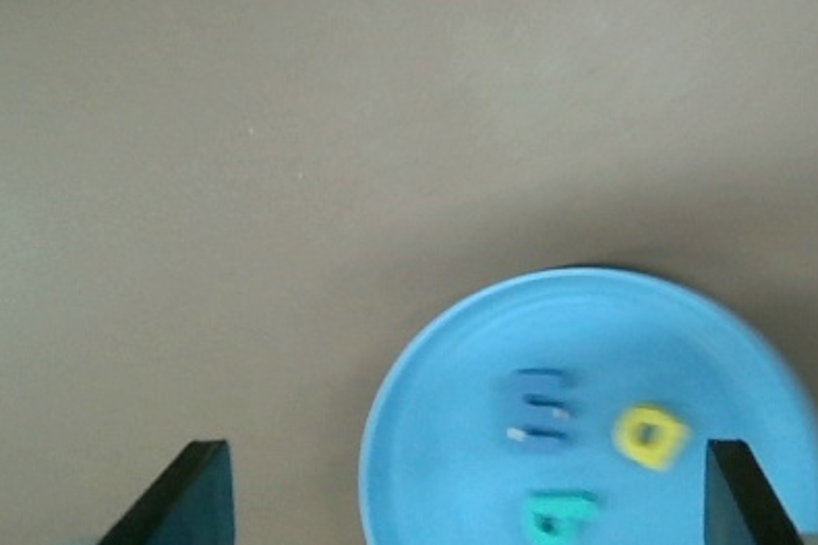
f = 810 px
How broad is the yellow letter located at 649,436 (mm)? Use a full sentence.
From the image, the width of the yellow letter located at 649,436 is estimated at 30 millimetres.

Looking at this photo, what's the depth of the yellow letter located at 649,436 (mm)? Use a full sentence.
The distance from the camera to the yellow letter located at 649,436 is 349 millimetres.

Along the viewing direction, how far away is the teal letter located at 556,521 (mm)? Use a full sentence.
Along the camera's viewing axis, the teal letter located at 556,521 is 354 millimetres out.

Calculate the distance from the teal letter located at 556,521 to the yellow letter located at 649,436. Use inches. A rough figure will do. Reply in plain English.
Straight-line distance, the teal letter located at 556,521 to the yellow letter located at 649,436: 2 inches.

